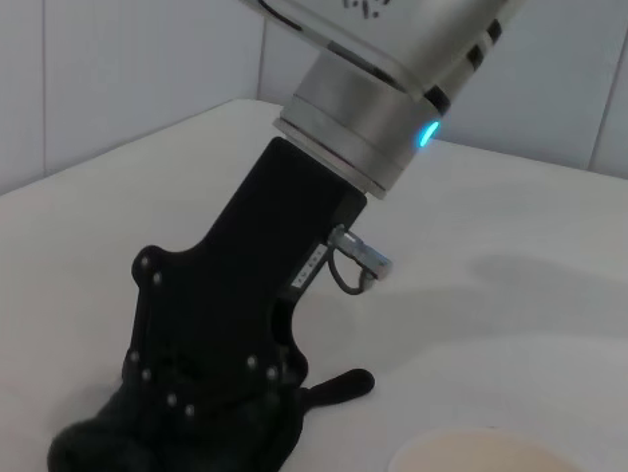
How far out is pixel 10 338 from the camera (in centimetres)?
44.2

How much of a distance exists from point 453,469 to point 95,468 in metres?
0.140

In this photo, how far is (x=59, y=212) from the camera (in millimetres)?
601

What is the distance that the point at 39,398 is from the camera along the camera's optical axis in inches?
15.67

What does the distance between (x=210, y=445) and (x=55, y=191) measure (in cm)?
37.0

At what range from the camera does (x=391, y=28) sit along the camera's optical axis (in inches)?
10.78

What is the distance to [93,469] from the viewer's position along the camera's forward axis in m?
0.324

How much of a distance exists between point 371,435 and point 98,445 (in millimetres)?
144

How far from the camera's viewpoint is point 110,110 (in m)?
0.728

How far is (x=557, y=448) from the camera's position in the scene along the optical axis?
425mm

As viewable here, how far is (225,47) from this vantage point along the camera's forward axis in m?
0.900

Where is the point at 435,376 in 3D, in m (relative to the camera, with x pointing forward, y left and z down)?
(0.470, -0.069, 0.080)

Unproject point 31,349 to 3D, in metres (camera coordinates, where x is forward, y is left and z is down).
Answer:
(0.436, 0.153, 0.061)

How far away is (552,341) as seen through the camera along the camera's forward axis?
1.729 feet

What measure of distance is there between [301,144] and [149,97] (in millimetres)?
494

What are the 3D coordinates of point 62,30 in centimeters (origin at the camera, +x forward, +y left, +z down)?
(63.6, 19.8, -16.2)

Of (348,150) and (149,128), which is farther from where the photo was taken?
(149,128)

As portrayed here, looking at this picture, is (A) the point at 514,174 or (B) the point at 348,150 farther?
(A) the point at 514,174

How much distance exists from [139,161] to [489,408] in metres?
0.407

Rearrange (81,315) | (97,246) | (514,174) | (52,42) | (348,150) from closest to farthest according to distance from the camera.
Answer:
(348,150) < (81,315) < (97,246) < (52,42) < (514,174)

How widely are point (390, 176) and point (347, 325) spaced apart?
19.3 centimetres

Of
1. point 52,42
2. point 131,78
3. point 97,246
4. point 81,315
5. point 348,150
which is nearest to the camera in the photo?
point 348,150

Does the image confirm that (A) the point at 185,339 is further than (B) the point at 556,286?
No
